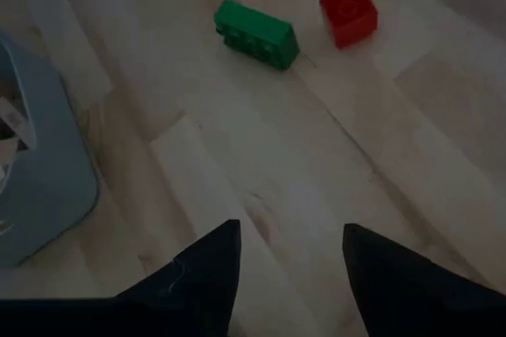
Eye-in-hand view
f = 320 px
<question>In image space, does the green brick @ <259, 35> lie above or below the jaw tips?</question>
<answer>Above.</answer>
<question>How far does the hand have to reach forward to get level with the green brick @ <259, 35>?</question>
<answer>15.3 cm.</answer>
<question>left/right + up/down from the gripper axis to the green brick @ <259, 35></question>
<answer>Left by 1.5 cm and up by 7.1 cm.</answer>
